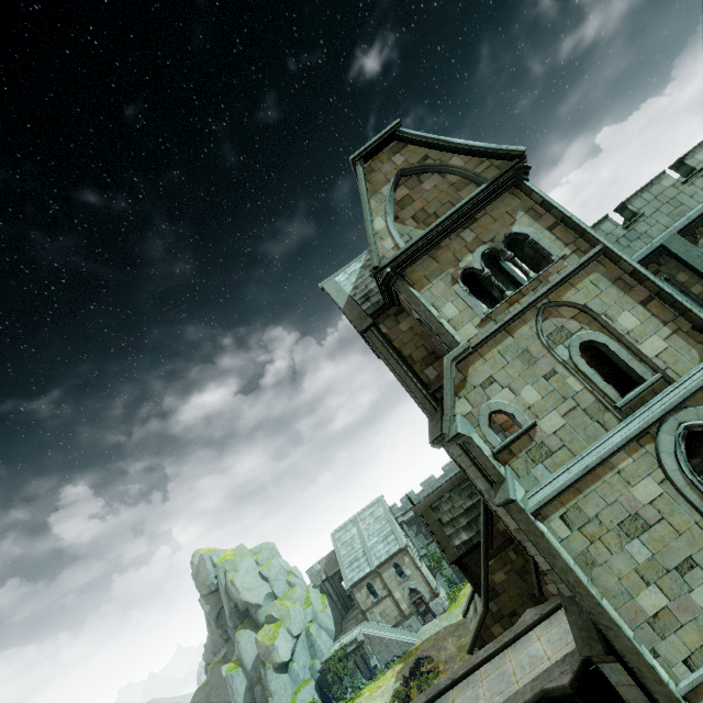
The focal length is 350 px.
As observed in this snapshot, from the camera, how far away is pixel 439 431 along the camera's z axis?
12477 millimetres

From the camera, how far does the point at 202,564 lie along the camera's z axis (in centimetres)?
5078

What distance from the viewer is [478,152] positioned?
12.8 meters

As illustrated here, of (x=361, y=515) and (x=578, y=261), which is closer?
(x=578, y=261)

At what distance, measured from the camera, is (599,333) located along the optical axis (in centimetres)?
1070

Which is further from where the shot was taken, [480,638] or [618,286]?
[480,638]

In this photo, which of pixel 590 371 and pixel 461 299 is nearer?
pixel 590 371

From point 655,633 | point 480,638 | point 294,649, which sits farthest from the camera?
point 294,649

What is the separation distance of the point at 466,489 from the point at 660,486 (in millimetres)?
12734

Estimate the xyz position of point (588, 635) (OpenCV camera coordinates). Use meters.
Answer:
(6.76, 8.11, 10.04)

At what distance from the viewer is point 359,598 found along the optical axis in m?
40.9

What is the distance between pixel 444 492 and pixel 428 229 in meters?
15.8

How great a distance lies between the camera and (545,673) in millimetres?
10742

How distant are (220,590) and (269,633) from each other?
36.8 feet

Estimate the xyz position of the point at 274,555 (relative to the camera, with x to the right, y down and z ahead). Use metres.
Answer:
(-10.80, 28.42, 49.03)

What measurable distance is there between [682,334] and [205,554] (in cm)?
5954

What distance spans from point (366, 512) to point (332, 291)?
38.2 metres

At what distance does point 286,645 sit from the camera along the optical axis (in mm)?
38906

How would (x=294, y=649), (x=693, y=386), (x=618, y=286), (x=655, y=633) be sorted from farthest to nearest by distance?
(x=294, y=649)
(x=618, y=286)
(x=693, y=386)
(x=655, y=633)

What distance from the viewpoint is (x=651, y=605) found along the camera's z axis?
27.9 feet

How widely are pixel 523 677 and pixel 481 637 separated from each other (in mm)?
6748

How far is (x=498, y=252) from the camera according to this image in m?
12.2

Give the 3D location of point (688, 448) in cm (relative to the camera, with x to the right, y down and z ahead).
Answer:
(886, 256, 925)
